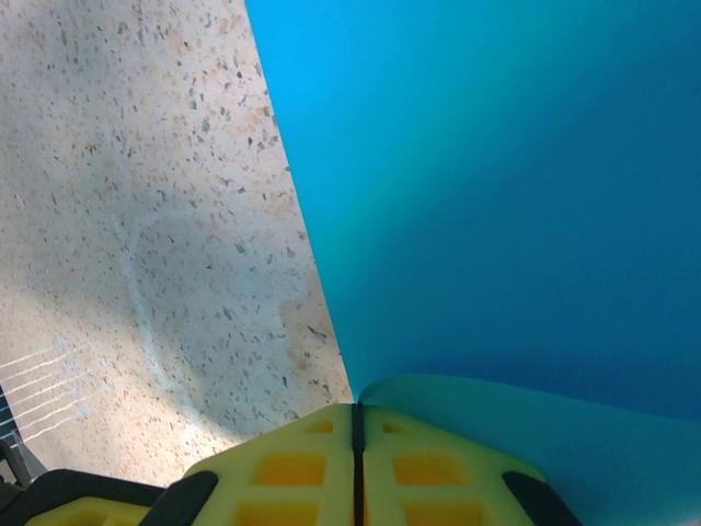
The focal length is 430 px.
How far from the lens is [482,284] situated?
0.256 feet

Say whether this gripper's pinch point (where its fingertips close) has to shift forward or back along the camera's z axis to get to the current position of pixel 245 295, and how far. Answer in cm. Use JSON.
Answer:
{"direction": "forward", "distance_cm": 3.7}

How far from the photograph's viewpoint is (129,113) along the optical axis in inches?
5.54

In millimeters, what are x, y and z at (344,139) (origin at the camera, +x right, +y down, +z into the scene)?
(-2, -26, 87)

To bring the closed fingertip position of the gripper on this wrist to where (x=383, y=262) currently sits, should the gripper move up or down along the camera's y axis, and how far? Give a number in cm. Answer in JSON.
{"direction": "up", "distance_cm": 3.6}

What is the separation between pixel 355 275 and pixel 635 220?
0.054m

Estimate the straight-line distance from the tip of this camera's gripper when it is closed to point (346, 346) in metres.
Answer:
0.019

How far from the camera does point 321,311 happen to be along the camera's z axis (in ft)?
0.364

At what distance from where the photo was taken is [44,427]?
0.421 m

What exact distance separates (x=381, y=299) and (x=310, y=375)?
4.1 centimetres

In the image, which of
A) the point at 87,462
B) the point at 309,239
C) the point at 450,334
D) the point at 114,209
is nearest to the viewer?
the point at 450,334

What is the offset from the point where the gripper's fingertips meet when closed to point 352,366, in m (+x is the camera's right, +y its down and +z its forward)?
(-0.001, -0.011, 0.011)

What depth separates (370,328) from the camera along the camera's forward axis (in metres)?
0.097

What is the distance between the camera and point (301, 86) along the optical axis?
0.090 meters

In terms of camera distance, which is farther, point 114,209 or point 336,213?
point 114,209

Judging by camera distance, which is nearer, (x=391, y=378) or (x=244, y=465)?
(x=244, y=465)

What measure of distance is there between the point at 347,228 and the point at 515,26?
0.158 feet

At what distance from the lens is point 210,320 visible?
14.8 centimetres

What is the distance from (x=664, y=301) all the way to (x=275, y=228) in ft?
0.276

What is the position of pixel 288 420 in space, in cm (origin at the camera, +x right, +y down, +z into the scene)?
(-2.0, 4.9, 13.6)

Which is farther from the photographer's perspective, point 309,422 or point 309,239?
point 309,239

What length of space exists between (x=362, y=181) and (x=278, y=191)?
0.028 m

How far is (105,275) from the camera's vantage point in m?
0.197

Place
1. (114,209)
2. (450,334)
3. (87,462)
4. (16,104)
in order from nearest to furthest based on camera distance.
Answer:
(450,334) < (114,209) < (16,104) < (87,462)

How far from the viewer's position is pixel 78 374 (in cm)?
27.8

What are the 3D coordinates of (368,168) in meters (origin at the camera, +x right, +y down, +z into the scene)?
(0.003, -0.020, 0.085)

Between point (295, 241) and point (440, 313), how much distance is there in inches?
1.69
